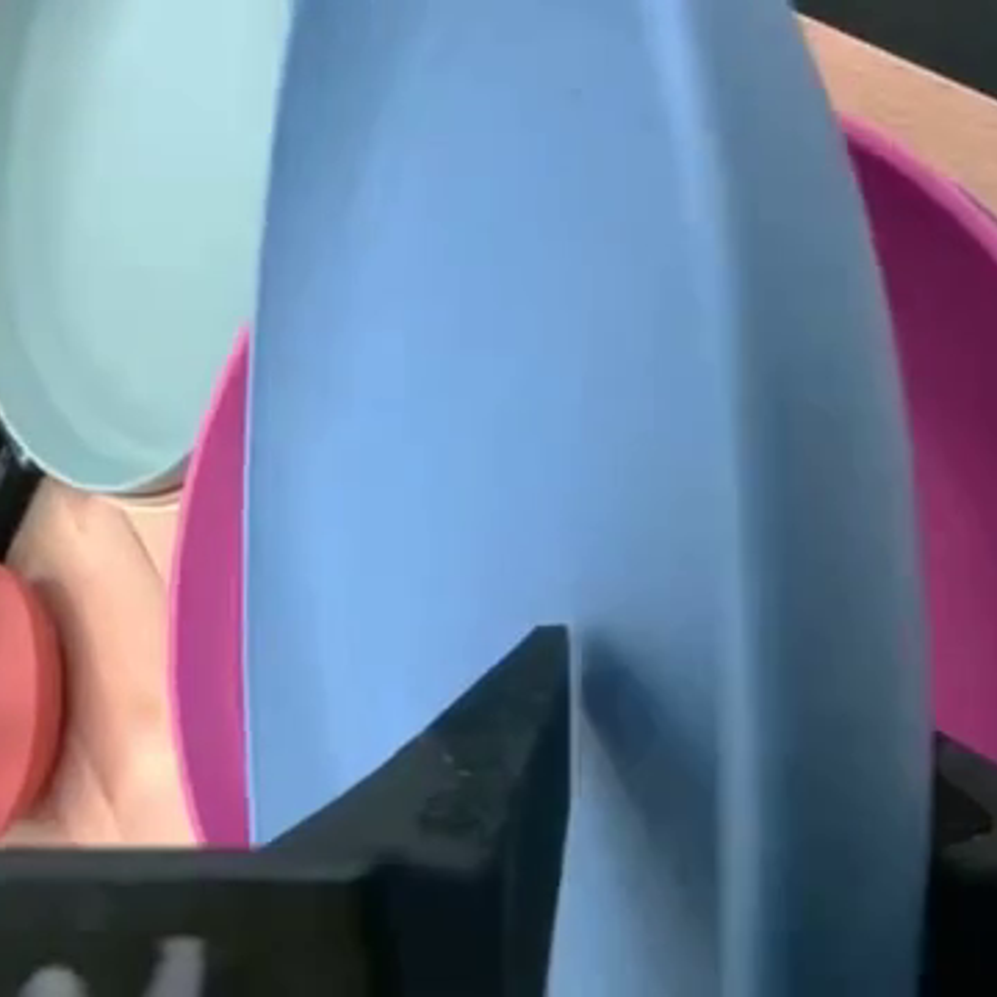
The gap between the jaw tips and the pink plate at (209,530) is about 141 mm.
From where the picture was taken, the light teal plate at (117,87) is about 289 mm away.
In the end effector frame, the vertical misalignment between the approach axis and the light teal plate at (117,87) is 81 mm up.
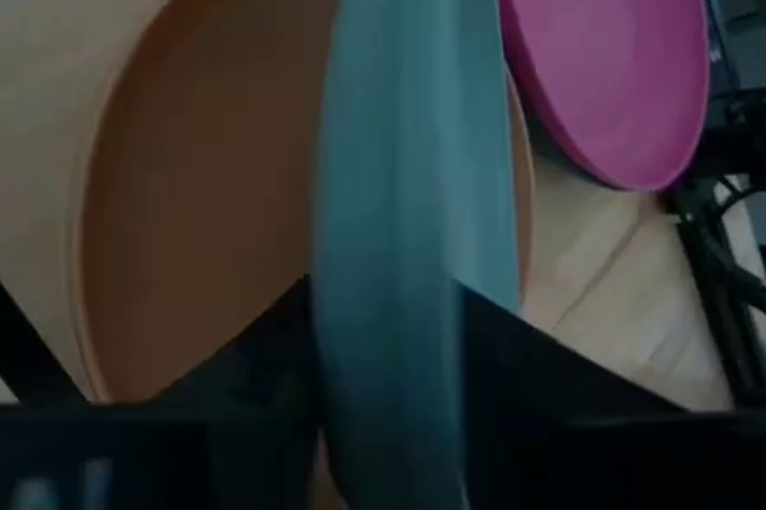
The gap between the jaw tips and the tan plate at (154,268) is about 64 mm.
